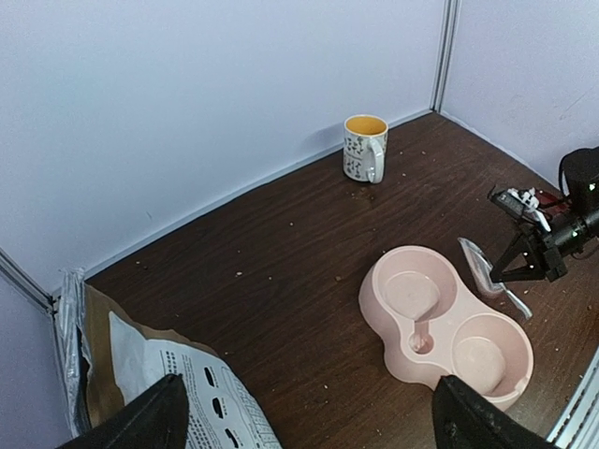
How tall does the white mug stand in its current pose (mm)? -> About 120 millimetres.
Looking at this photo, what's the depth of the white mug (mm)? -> About 566 millimetres.
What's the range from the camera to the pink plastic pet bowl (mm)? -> About 388 millimetres.
